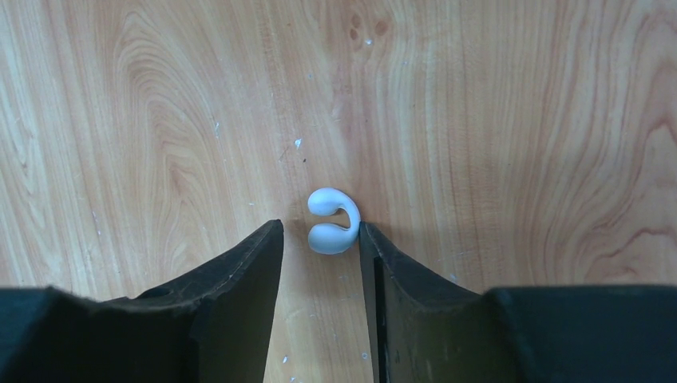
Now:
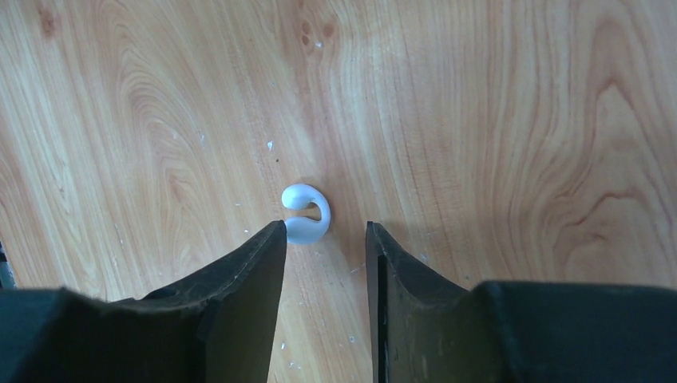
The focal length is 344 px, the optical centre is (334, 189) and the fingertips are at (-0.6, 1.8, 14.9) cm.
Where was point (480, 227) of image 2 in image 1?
[515, 252]
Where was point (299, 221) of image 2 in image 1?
[326, 228]
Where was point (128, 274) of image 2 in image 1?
[104, 270]
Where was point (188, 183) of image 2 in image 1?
[192, 173]
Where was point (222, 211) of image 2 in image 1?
[231, 209]
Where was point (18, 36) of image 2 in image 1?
out of view
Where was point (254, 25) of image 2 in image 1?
[295, 9]
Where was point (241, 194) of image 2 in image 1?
[256, 192]
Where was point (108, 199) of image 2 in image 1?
[86, 183]
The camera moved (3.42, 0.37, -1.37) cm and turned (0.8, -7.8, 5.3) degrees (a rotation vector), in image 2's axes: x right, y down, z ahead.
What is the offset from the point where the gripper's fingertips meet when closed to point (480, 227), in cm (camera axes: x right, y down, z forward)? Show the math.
Same point in image 1: (515, 252)
Lens distortion: small
Without the rotation = (515, 252) rotated by (-0.8, 7.8, -5.3) degrees = (586, 242)
Parallax in x = 586 − 480 = 106 px
Pixels from centre = 586 − 334 = 252 px
Depth = (focal length × move right − pixels from centre × move ahead) ÷ parallax = (344 × 3.42 − 252 × (-1.37)) ÷ 106 = (1176.48 − (-345.24)) ÷ 106 = 1521.72 ÷ 106 = 14.4 cm
Right of the camera = (x − centre x) × depth ÷ focal length = (480 − 334) × 14.4 ÷ 344 = 6.1 cm
Down from the camera = (y − centre y) × depth ÷ focal length = (227 − 189) × 14.4 ÷ 344 = 1.6 cm
From the fingertips = (right, down, depth) − fingertips = (6.1, 1.6, 14.4) − (-0.6, 1.8, 14.9) = (6.7, -0.2, -0.5) cm
Would the fingertips close on that exact spot? no
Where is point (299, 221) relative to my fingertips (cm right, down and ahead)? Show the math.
Same point in image 1: (326, 228)
Lens distortion: small
Without the rotation = (326, 228) rotated by (-0.8, 7.8, -5.3) degrees = (377, 232)
Parallax in x = 377 − 299 = 78 px
Pixels from centre = 377 − 334 = 43 px
Depth = (focal length × move right − pixels from centre × move ahead) ÷ parallax = (344 × 3.42 − 43 × (-1.37)) ÷ 78 = (1176.48 − (-58.91)) ÷ 78 = 1235.39 ÷ 78 = 15.8 cm
Right of the camera = (x − centre x) × depth ÷ focal length = (299 − 334) × 15.8 ÷ 344 = -1.6 cm
Down from the camera = (y − centre y) × depth ÷ focal length = (221 − 189) × 15.8 ÷ 344 = 1.5 cm
From the fingertips = (right, down, depth) − fingertips = (-1.6, 1.5, 15.8) − (-0.6, 1.8, 14.9) = (-1.0, -0.3, 0.9) cm
Would the fingertips close on that exact spot? maybe
